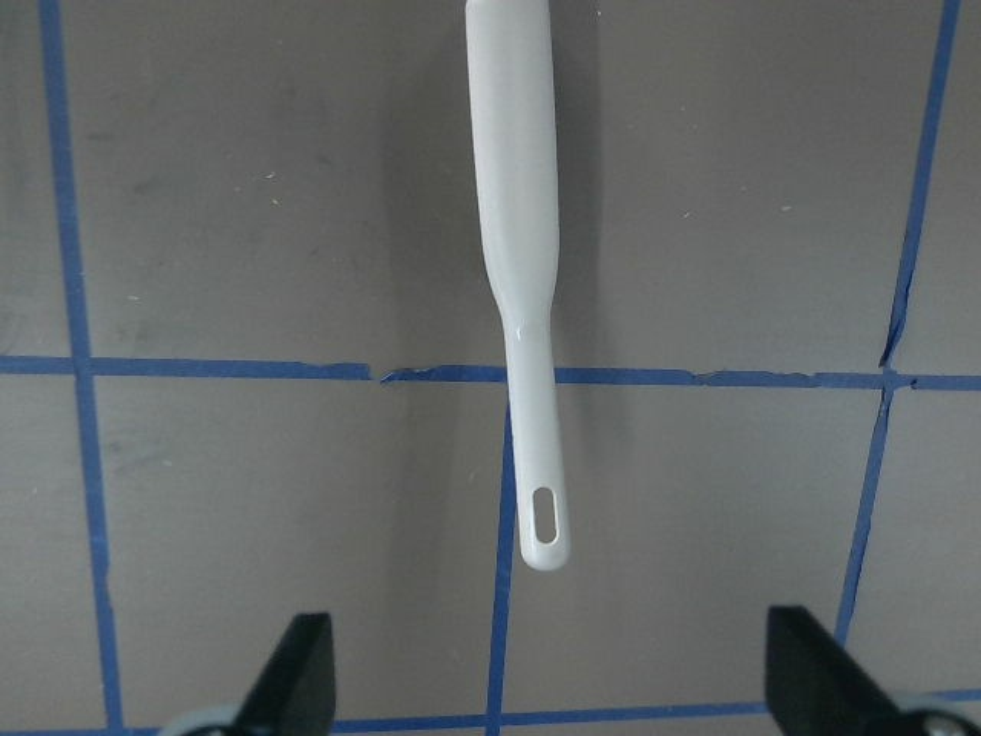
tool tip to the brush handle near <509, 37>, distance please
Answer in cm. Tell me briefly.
Measured at the fingertips, my distance to the brush handle near <509, 37> is 26.0 cm.
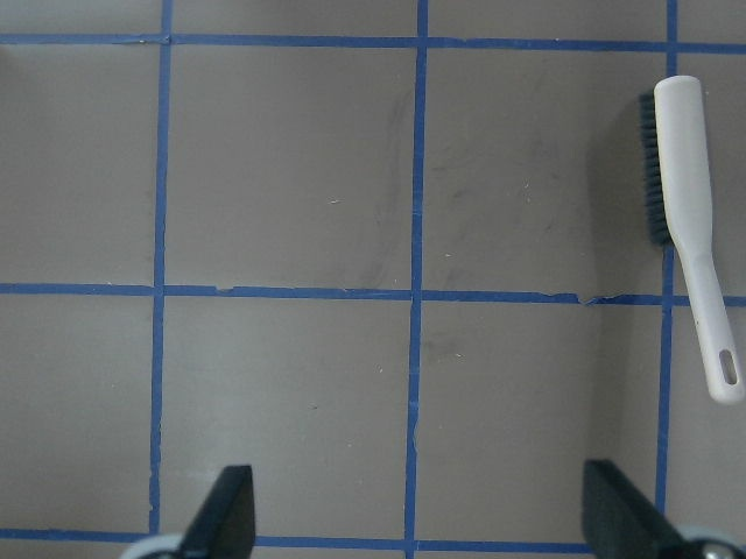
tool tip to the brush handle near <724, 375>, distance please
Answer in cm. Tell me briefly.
Measured at the fingertips, my distance to the brush handle near <724, 375> is 37.4 cm.
